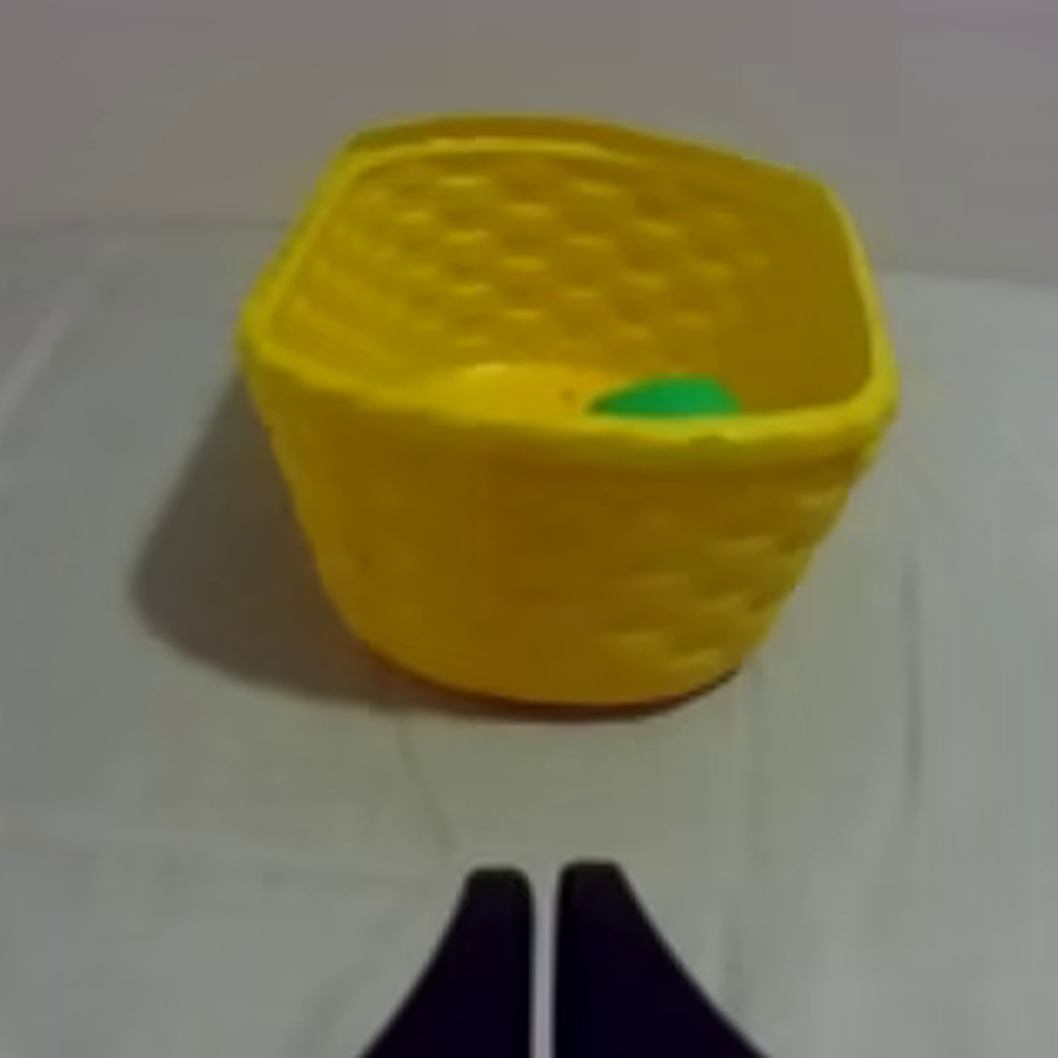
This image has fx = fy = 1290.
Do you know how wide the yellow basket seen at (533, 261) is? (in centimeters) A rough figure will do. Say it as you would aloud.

Eighteen centimetres.

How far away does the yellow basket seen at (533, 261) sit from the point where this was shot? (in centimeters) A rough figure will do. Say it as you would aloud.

Fifty-four centimetres.

